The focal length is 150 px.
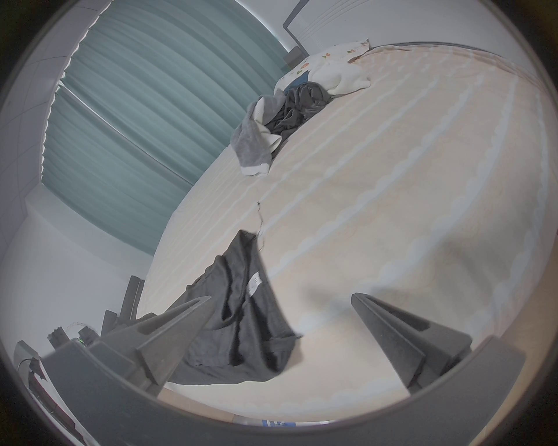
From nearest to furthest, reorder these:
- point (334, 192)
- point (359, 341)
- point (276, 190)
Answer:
point (359, 341) → point (334, 192) → point (276, 190)

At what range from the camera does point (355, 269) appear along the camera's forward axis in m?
0.124

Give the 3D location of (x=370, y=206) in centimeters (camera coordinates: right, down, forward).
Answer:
(9.6, -1.7, 14.3)

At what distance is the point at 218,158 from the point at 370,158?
3.669ft

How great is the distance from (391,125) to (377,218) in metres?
0.161

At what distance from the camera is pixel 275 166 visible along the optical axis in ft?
1.080

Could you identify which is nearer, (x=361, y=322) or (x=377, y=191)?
(x=361, y=322)

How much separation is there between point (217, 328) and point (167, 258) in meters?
0.648

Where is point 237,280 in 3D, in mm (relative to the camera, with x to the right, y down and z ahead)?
(-59, 81, 203)

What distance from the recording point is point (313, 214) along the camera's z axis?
0.622ft

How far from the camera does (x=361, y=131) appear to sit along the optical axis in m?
0.205

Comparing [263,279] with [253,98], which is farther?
[253,98]

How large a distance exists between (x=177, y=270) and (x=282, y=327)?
469mm

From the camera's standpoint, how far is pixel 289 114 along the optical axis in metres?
0.348

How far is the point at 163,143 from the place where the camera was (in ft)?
3.941

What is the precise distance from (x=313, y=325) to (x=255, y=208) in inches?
8.82

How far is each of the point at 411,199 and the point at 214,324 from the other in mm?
278

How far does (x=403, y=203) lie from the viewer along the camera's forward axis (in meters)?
0.120

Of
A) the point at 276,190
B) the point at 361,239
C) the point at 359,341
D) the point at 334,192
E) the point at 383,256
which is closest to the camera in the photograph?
the point at 359,341

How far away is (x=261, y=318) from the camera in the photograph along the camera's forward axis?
0.151 meters

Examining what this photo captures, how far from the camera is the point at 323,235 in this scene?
0.540 feet

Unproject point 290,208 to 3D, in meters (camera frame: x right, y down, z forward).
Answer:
(0.017, -0.022, 0.225)

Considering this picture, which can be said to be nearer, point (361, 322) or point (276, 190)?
point (361, 322)
